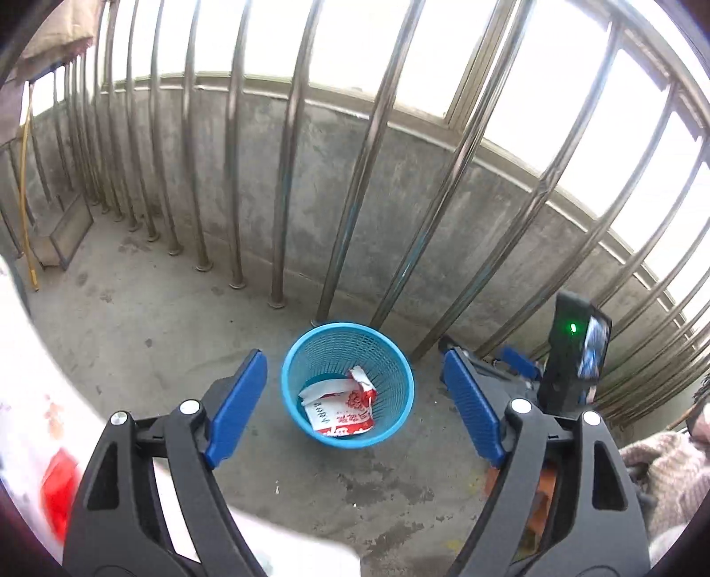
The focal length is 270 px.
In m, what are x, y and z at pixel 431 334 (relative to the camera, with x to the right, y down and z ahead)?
(0.190, 0.129, 0.670)

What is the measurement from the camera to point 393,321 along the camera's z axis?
2.760 ft

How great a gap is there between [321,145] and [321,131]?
0.120ft

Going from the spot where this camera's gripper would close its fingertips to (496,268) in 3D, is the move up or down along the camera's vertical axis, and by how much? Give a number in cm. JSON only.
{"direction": "up", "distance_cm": 6.5}

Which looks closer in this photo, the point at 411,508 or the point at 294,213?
the point at 411,508

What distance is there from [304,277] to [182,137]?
565 mm

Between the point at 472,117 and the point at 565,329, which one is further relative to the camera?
the point at 472,117

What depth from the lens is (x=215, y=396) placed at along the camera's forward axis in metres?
0.077

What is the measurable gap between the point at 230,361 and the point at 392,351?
16.37 inches

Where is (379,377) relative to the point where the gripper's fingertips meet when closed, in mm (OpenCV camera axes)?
(50, 167, 433)

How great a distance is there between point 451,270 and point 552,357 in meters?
0.570

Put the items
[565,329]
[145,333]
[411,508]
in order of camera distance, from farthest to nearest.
[145,333]
[411,508]
[565,329]

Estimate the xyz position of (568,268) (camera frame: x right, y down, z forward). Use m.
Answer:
(0.446, -0.032, 0.448)

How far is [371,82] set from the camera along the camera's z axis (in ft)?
1.330

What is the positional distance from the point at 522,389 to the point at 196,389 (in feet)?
2.213

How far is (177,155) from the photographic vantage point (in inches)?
23.48

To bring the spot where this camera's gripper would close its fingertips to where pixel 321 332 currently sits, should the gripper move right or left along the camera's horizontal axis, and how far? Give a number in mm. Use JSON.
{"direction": "left", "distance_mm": 65}

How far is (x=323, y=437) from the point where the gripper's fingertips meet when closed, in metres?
0.338

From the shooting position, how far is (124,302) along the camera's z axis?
2.053 feet

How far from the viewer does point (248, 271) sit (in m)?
0.829

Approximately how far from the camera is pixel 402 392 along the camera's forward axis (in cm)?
49.0

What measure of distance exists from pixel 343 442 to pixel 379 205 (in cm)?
50.6

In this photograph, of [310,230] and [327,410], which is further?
[310,230]

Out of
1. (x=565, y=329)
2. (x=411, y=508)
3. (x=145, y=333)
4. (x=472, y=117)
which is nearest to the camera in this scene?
(x=565, y=329)

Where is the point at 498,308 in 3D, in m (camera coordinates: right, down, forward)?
(0.406, 0.071, 0.707)

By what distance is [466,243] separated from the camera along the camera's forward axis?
24.12 inches

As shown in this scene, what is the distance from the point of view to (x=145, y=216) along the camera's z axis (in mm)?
759
